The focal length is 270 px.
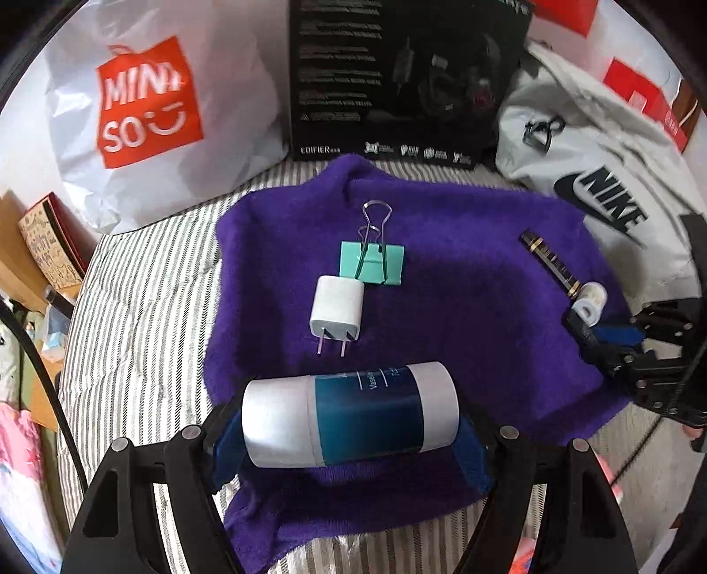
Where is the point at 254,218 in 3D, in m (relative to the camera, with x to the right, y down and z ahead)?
(-0.065, -0.061, 0.171)

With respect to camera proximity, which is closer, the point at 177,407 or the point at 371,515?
the point at 371,515

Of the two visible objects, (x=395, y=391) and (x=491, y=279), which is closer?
(x=395, y=391)

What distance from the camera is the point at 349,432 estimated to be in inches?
3.33

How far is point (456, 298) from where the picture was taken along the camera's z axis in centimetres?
18.1

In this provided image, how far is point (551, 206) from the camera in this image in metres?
0.21

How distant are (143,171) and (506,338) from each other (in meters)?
0.29

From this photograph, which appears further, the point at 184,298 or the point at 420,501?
the point at 184,298

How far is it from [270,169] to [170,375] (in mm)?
212

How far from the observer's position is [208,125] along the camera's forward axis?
5.37 inches

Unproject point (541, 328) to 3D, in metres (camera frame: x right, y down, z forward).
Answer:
(0.152, 0.017, 0.175)

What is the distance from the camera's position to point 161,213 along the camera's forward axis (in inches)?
7.63

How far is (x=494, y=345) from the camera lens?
167 millimetres

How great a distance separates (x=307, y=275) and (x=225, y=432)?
0.12 m

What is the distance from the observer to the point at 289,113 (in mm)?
210

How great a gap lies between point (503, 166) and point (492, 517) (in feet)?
1.15

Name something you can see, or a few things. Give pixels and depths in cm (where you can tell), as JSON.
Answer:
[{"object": "brown lighter", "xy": [550, 263], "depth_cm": 19.7}, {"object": "white Miniso bag", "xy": [155, 111]}, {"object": "teal binder clip", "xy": [374, 263], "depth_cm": 17.5}, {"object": "small white jar", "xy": [590, 303]}, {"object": "white charger plug", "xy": [337, 309], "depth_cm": 14.4}, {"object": "grey Nike bag", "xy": [597, 177]}]

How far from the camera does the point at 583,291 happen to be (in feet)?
0.58
